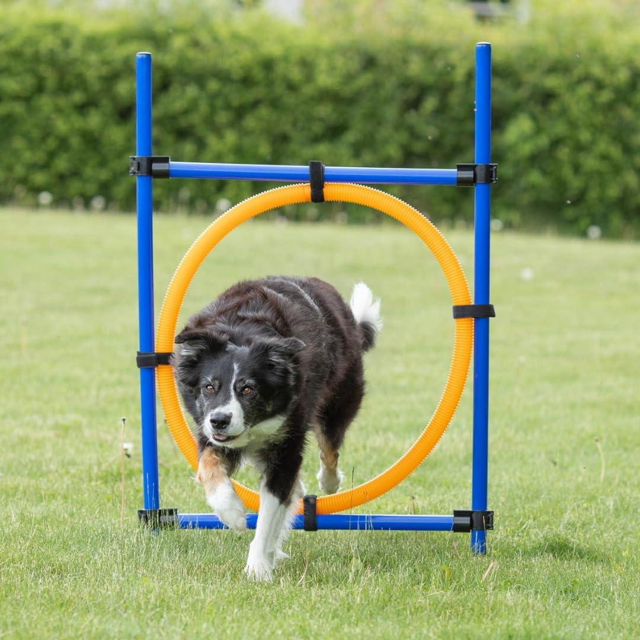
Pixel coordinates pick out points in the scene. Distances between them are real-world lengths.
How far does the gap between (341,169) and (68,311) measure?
39.6 feet

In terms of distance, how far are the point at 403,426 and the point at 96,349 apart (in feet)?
16.2

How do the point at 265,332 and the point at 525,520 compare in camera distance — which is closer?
the point at 265,332

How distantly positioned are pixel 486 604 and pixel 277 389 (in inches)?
52.0

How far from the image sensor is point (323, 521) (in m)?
9.18

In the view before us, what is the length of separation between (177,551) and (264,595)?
1.08 meters

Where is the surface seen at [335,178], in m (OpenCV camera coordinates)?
(0.07, -0.65, 9.17)

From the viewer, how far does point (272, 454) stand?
8.56 metres

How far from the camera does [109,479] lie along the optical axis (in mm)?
11383

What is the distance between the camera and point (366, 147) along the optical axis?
3356 centimetres

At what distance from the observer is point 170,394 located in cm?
940

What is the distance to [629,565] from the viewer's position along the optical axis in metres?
8.85

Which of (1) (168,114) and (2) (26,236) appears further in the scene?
(1) (168,114)

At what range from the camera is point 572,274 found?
26.1 meters

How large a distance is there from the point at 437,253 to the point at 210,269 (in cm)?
1509

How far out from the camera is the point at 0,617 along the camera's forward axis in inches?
276

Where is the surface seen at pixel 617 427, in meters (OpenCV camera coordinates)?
(2.09, 0.76, 14.05)

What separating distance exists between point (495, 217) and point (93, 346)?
16.7m

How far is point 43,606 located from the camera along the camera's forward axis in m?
7.25

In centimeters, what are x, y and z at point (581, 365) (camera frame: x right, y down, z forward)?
(235, 41, 1795)

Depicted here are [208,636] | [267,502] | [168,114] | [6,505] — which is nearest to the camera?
[208,636]

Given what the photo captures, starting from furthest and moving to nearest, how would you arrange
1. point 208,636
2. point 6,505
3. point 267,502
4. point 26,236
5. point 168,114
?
1. point 168,114
2. point 26,236
3. point 6,505
4. point 267,502
5. point 208,636

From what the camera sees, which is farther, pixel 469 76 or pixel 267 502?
pixel 469 76
